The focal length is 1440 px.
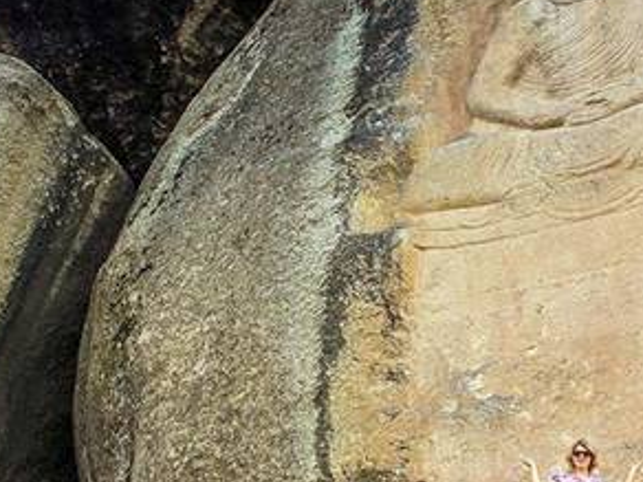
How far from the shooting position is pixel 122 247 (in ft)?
27.8

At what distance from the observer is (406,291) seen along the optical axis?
279 inches

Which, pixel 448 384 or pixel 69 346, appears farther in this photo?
pixel 69 346

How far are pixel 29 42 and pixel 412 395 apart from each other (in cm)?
475

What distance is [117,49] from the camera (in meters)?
10.2

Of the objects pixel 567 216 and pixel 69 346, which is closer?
pixel 567 216

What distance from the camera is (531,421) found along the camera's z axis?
21.1 feet

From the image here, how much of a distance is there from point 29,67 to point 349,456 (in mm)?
4027

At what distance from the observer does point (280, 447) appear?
6.79m

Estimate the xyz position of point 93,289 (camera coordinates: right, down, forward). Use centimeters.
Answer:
(-134, 29, 854)

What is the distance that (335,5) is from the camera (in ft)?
28.8

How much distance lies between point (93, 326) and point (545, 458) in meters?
3.04

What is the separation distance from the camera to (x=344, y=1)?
875 centimetres

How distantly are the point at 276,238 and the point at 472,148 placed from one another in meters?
1.13

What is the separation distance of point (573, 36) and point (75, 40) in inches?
154

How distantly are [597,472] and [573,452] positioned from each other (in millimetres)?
319

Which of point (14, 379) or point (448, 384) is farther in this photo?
point (14, 379)

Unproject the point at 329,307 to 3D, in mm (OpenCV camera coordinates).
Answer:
(39, 327, 7118)

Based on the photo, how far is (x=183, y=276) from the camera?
7.89 m

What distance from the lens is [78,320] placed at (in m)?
8.72

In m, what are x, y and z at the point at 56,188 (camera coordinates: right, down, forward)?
(-1.60, -0.32, 8.82)
